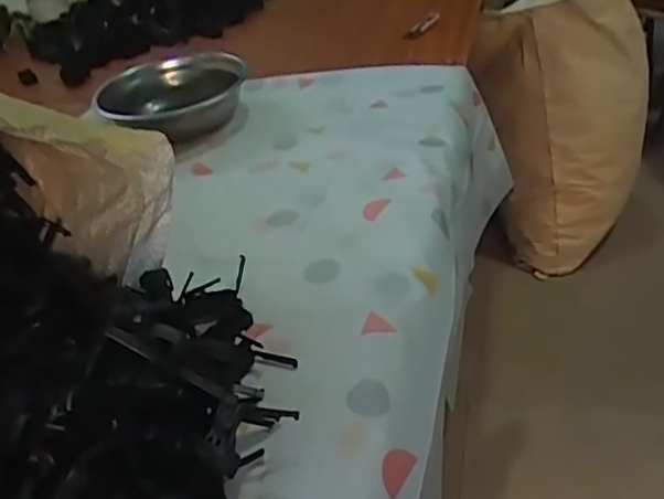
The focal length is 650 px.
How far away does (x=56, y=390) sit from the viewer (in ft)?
1.324

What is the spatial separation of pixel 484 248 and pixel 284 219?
79.3 centimetres

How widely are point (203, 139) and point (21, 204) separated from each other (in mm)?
250

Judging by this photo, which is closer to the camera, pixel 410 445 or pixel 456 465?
pixel 410 445

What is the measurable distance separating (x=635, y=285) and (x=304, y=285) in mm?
1040

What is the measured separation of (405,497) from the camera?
404mm

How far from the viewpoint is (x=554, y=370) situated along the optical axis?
125.0 centimetres

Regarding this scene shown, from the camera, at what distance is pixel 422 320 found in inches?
20.14

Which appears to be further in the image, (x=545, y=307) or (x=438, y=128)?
(x=545, y=307)

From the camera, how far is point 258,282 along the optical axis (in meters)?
0.568

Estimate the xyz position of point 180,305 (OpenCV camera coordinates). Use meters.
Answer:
(-0.124, 0.046, 0.535)

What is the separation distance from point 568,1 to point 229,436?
0.979m

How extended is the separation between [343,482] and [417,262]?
0.700 ft

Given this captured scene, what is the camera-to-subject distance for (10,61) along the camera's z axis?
1.206 meters

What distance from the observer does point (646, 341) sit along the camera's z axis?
137.9 cm

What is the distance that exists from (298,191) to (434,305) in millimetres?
225

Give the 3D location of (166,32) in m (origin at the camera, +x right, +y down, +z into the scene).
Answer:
(-0.305, -0.398, 1.198)

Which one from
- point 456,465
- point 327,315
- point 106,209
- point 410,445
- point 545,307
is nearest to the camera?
point 410,445

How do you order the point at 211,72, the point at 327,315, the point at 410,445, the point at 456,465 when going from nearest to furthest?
the point at 410,445 < the point at 327,315 < the point at 211,72 < the point at 456,465

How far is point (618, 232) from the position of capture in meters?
1.312

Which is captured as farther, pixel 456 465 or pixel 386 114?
pixel 456 465

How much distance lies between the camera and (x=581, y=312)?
53.52 inches

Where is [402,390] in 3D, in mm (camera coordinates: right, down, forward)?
(50, 100, 463)
